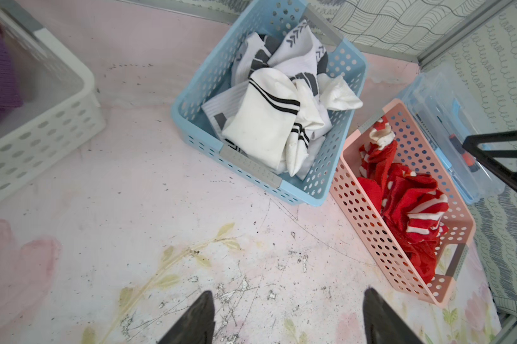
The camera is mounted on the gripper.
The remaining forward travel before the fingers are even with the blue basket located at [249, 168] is 16cm.
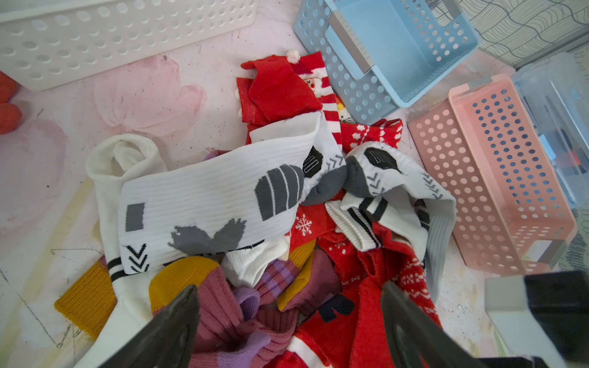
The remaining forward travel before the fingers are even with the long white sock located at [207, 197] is 10cm.
